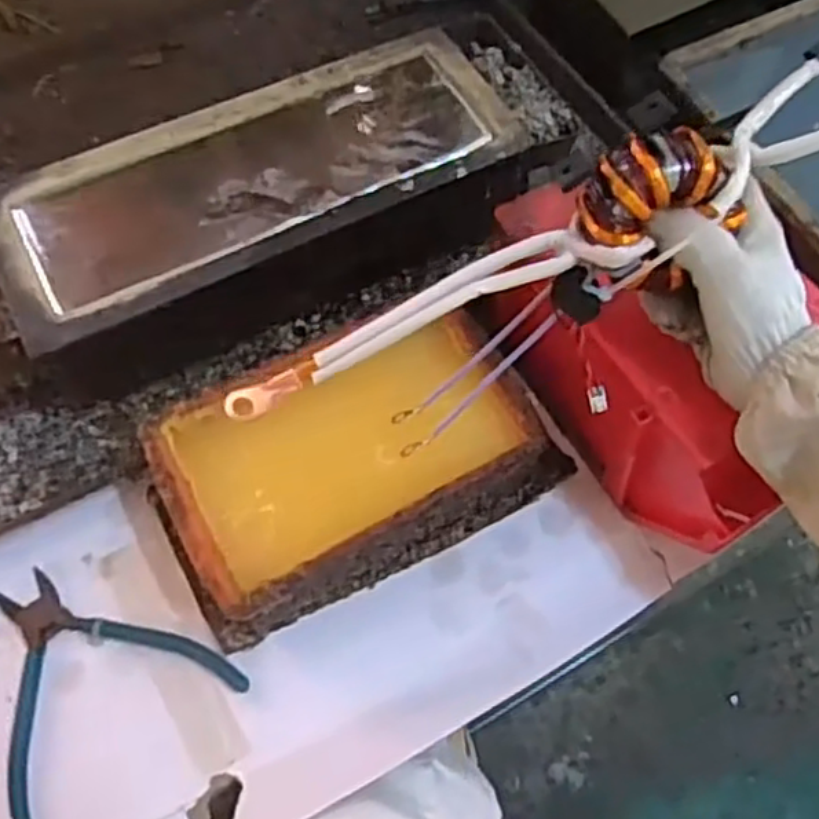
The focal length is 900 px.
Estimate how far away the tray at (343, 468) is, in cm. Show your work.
Edges: (176, 556), (520, 381)
Actual size ≈ 23.0 cm
Size in the image = sqrt((520 - 176)^2 + (556 - 381)^2) = 386 px
Distance from the camera = focal length * actual size / size in the image = 900 * 23.0 / 386 = 53.6 cm
